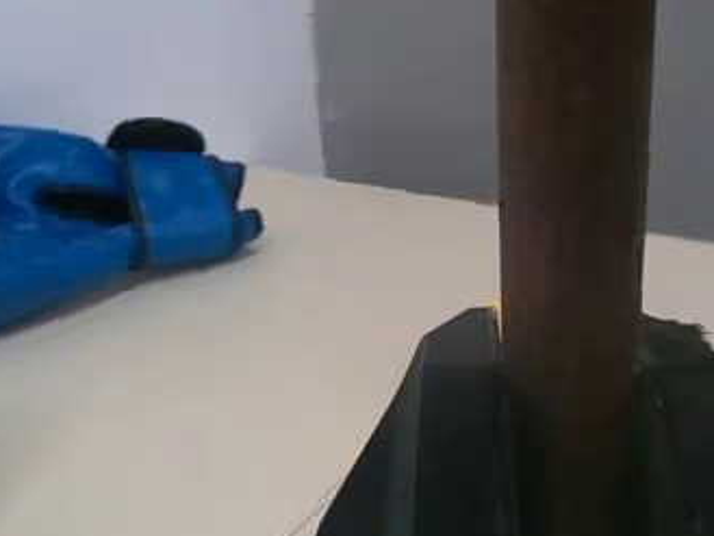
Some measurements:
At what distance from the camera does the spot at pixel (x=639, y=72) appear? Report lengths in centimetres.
6.5

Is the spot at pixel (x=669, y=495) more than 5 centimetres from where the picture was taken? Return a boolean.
True

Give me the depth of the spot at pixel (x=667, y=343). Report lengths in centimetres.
7.7

